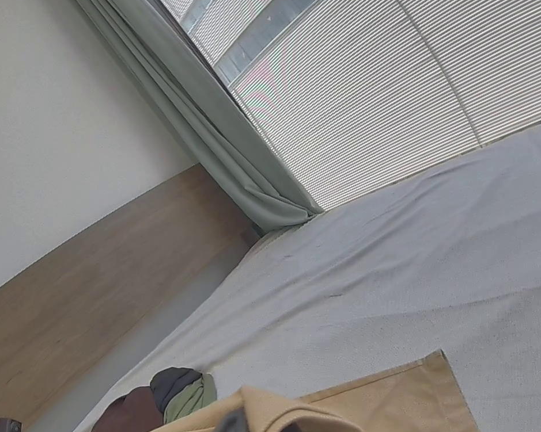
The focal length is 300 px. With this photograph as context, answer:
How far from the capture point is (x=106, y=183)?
1.108 m

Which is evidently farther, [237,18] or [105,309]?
[237,18]

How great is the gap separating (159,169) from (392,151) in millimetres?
967

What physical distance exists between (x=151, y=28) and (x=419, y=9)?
3.407 feet

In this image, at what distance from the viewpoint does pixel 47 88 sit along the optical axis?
1055 mm

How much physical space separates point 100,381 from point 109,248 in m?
0.469

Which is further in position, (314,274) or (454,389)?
(314,274)

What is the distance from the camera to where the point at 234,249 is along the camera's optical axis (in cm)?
135.7

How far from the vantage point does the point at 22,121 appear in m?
0.950

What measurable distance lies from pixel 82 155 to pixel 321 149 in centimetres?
96.6

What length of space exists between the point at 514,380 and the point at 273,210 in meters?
1.105

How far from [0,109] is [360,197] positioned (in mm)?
1503

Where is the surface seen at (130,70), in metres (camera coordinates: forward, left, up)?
(1.265, 0.643, 0.700)

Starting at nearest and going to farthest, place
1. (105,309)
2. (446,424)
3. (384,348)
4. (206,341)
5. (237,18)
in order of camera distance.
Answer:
(446,424) < (384,348) < (206,341) < (105,309) < (237,18)

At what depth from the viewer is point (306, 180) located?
1.285 meters

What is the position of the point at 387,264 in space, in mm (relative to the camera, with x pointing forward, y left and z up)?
(567, -233, -92)

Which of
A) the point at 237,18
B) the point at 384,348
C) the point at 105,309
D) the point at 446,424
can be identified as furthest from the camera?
the point at 237,18

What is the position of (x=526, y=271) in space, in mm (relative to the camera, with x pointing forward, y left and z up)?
(317, -337, -61)

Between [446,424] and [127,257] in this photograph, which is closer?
[446,424]

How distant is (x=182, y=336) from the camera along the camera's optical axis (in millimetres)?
843

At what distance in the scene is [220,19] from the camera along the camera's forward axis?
121.4cm

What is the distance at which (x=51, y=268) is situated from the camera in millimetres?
841

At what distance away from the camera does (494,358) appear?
248 millimetres
